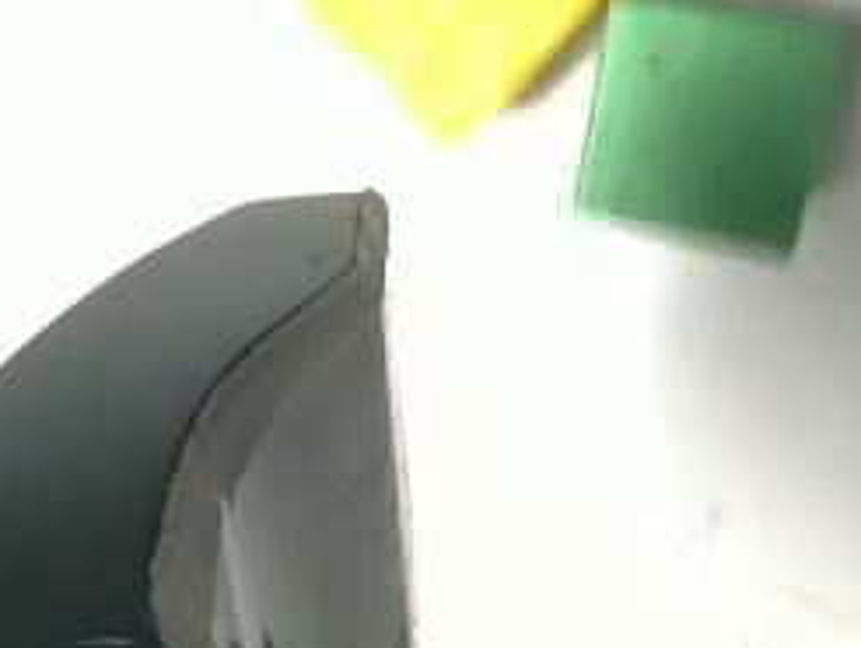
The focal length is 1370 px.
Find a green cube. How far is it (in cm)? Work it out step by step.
Position in the image: (715, 89)
Opposite edges: (596, 95), (830, 140)
Span in pixels = √((830 - 596)² + (140 - 95)²) = 238 px
Actual span ≈ 4.1 cm
Distance from the camera = focal length · actual span / span in pixels = 1370 · 4.1 / 238 = 23.6 cm
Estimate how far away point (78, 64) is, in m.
0.301
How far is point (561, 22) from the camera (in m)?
0.243
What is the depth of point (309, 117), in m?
0.291
